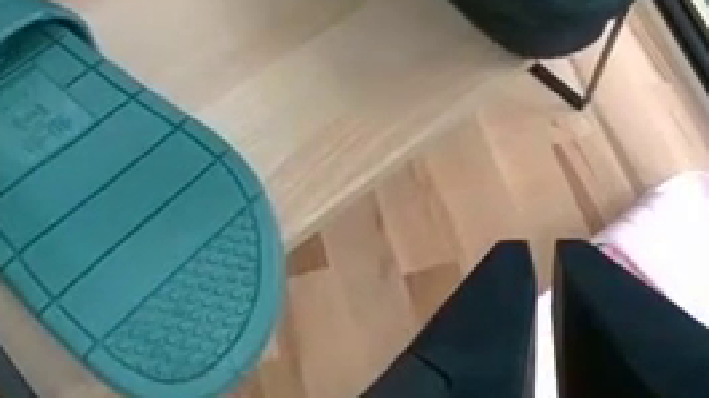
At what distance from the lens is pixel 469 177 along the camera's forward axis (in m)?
0.621

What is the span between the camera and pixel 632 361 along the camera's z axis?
7.1 cm

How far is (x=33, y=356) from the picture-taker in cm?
37.1

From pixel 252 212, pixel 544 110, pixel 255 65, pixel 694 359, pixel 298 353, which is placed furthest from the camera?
pixel 544 110

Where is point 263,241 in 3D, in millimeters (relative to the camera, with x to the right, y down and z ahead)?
(-36, 17, 370)

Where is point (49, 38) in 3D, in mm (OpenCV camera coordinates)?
(-138, -74, 414)

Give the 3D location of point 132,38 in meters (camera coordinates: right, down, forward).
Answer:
(-0.119, -0.088, 0.486)

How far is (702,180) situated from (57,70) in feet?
1.368

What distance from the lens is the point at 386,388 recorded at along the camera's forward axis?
70mm

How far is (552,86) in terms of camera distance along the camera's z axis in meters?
0.658

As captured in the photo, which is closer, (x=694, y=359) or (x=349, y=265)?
(x=694, y=359)

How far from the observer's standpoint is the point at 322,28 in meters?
0.492

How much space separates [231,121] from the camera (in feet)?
1.517

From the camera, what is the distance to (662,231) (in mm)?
532

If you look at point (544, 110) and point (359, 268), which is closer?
point (359, 268)

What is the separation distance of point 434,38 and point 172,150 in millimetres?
178

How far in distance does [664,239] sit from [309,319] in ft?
0.756

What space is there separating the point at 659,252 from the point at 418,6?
0.693 feet

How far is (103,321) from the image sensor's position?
1.160ft

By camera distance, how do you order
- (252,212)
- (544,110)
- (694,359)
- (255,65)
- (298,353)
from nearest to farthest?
1. (694,359)
2. (252,212)
3. (255,65)
4. (298,353)
5. (544,110)

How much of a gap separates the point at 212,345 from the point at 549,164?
1.127 feet

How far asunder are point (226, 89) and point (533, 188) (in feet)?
0.816

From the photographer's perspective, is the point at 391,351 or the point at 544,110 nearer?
the point at 391,351
